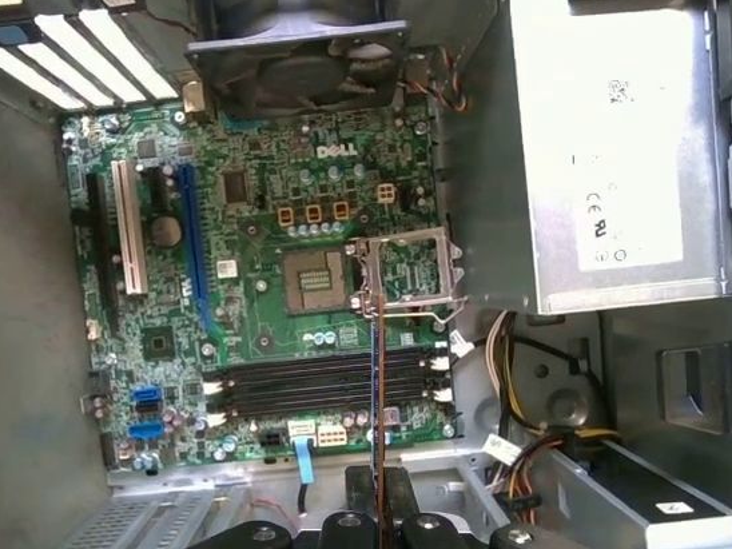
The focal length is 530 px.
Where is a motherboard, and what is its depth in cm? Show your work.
Location: (234, 238)
Opposite edges: (84, 294), (452, 267)
Apparent size = sqrt((452 - 84)**2 + (294 - 267)**2) = 369 px
Physical size ~ 24.3 cm
Distance from the camera = focal length * physical size / apparent size = 530 * 24.3 / 369 = 34.9 cm
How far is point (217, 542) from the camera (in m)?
0.105
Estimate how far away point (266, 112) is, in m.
0.290
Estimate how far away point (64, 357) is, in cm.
33.1
